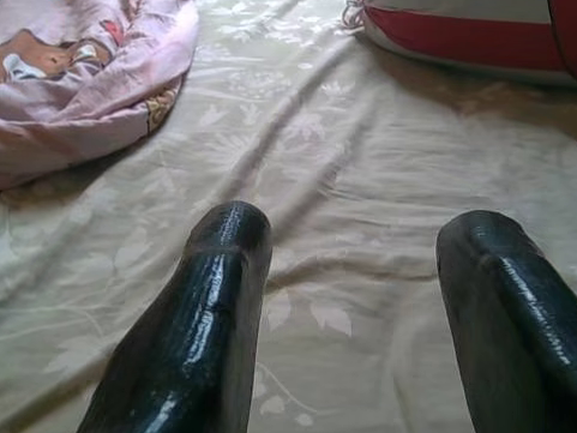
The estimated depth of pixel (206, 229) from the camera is 0.094 meters.
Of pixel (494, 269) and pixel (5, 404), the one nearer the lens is pixel (494, 269).
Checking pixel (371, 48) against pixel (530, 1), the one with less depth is pixel (530, 1).
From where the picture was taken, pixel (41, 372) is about 0.335 meters away.
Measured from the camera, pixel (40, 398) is 0.321 meters away.
